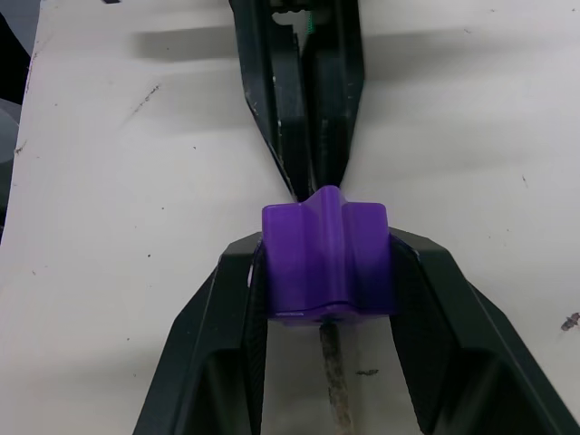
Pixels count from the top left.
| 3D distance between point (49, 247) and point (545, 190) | 0.158 m |
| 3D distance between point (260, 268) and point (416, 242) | 0.036 m |
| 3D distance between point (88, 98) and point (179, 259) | 0.071 m |
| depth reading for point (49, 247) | 0.106 m |
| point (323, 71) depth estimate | 0.100 m |
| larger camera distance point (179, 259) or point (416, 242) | Point (179, 259) |
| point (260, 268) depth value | 0.078 m |
